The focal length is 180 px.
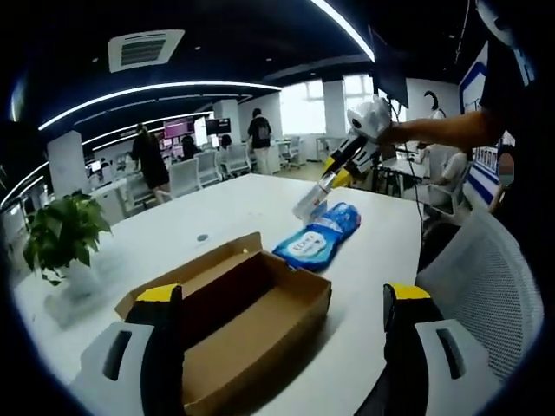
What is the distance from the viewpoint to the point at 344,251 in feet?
1.478

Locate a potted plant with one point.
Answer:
[62,233]

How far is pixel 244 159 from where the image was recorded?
3.500m

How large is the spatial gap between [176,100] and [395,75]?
20.385 feet

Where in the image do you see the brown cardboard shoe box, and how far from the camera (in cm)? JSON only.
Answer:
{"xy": [251, 303], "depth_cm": 31.8}

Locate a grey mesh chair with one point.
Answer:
(486, 286)

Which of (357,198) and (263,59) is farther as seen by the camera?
(263,59)

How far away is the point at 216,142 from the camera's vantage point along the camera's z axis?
3.859m

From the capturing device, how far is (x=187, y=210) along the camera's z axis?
79.2cm

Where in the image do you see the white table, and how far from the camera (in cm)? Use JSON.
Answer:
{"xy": [364, 286], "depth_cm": 33.2}

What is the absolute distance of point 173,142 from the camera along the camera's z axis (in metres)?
2.987

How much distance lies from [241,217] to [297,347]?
520mm

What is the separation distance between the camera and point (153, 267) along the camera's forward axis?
0.413m

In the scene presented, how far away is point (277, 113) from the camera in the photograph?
225.30 inches

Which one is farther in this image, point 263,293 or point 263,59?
point 263,59

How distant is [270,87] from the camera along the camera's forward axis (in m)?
5.016

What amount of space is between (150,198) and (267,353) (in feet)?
10.224

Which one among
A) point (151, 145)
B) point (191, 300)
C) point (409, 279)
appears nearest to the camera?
point (191, 300)

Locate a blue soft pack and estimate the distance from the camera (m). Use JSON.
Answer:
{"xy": [319, 233], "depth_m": 0.486}

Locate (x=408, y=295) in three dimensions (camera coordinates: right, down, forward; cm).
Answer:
(7.2, 5.2, 7.9)

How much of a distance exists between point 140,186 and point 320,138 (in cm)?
458.4

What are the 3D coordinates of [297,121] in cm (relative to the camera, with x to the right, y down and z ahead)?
(40.8, -269.9, 545.5)
